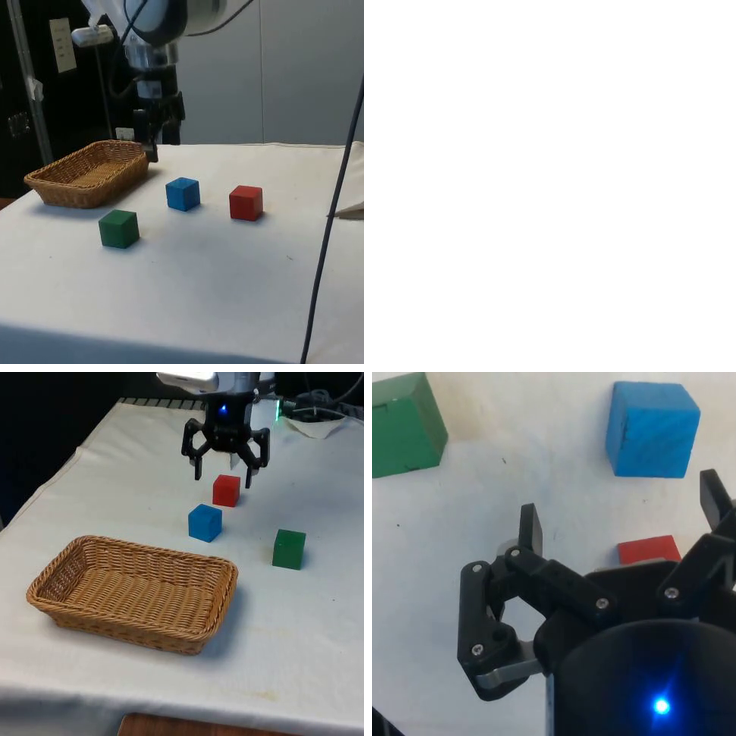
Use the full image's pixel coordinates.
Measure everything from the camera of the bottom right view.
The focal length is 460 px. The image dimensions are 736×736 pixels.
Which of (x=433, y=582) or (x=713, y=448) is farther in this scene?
(x=433, y=582)

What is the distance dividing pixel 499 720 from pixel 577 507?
33.6 cm

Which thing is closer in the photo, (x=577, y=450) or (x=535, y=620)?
(x=577, y=450)

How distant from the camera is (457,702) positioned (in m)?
0.57

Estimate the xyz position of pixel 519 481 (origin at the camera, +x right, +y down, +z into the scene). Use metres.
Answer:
(-0.028, -0.060, 0.379)

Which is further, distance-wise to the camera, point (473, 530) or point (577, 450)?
point (473, 530)

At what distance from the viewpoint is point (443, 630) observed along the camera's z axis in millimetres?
485

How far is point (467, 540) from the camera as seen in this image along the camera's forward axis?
0.41 m

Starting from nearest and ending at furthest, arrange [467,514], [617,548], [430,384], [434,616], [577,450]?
[430,384] < [577,450] < [467,514] < [617,548] < [434,616]

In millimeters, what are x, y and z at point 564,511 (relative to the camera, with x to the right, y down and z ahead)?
(9, -36, 399)

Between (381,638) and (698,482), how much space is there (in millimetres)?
353

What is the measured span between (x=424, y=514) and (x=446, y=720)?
0.32 metres

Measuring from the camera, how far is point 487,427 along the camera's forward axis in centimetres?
35.0

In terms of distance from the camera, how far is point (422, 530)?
405 millimetres

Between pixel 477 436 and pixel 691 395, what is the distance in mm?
161

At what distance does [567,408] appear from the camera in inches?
13.54

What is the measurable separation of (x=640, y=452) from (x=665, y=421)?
25mm

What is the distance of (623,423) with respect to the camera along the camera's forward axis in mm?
303

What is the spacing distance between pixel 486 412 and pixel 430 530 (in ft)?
0.39

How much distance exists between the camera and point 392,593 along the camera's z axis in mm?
451

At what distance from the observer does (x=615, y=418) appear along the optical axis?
325 mm

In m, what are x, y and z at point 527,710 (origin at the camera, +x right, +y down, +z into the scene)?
(-0.033, 0.199, 0.583)

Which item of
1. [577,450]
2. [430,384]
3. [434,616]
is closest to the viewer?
[430,384]
